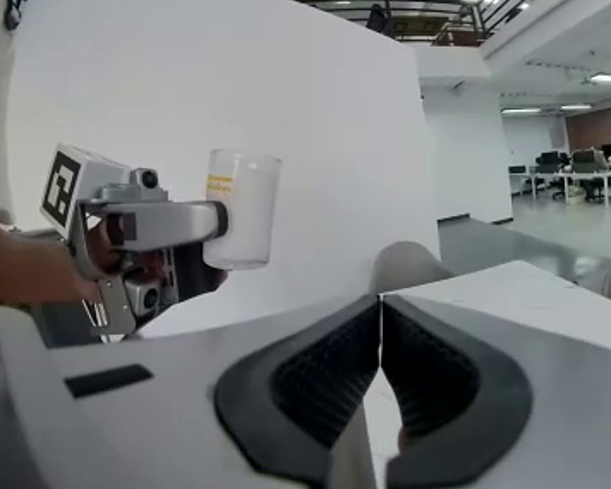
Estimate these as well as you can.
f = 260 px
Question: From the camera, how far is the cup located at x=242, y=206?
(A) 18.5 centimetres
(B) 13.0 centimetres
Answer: A

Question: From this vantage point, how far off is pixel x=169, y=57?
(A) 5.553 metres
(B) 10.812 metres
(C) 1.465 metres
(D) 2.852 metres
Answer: C

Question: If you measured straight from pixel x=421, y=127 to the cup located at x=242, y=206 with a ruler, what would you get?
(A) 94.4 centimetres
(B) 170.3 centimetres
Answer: B

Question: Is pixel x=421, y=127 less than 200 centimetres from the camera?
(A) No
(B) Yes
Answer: B

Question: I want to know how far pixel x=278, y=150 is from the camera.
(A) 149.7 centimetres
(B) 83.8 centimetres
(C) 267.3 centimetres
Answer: A

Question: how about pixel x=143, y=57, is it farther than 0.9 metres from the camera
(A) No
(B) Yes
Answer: B

